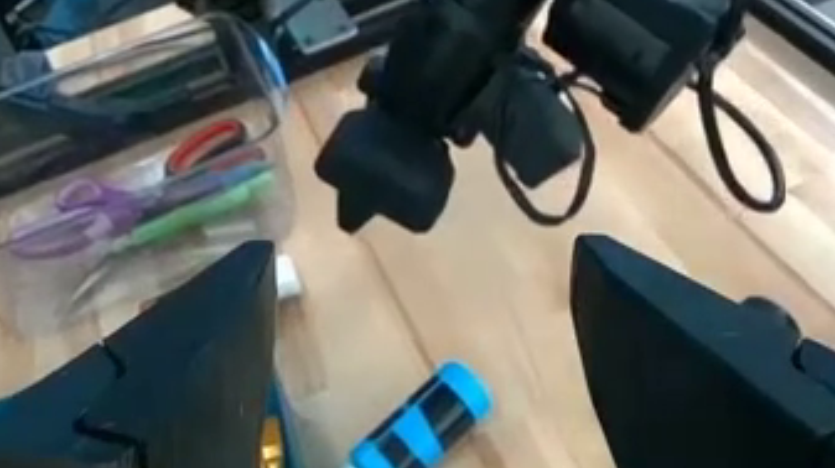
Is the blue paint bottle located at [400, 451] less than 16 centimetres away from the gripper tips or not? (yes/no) No.
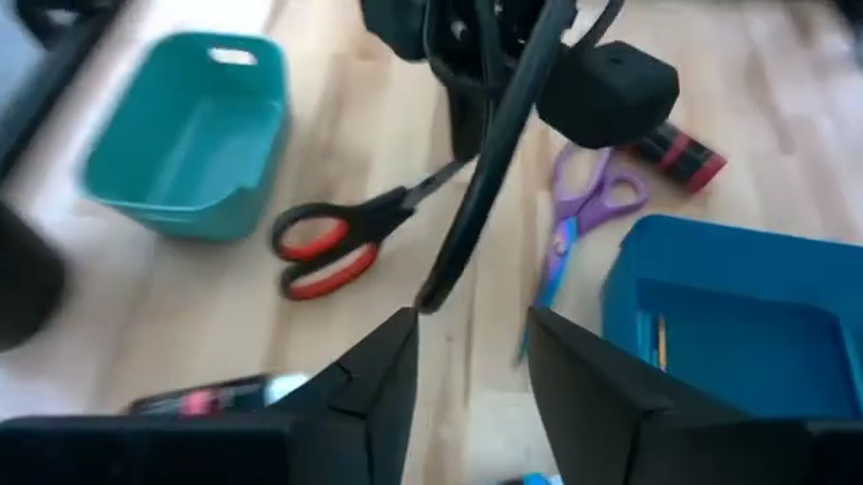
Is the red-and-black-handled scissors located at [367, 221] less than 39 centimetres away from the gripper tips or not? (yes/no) Yes.
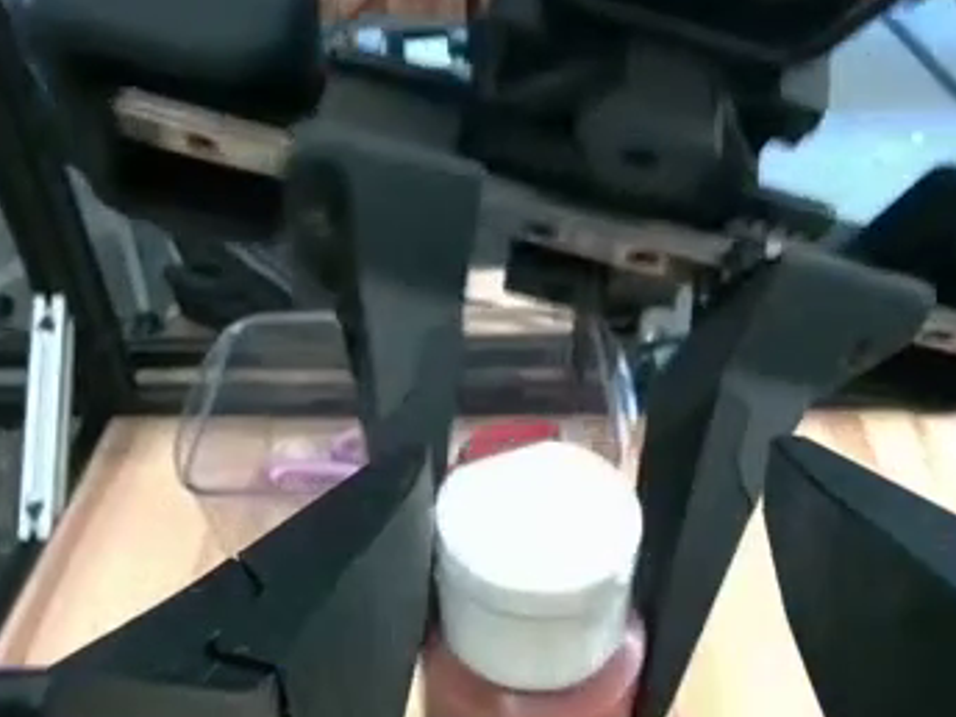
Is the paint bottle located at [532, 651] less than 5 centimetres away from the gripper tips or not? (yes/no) Yes.
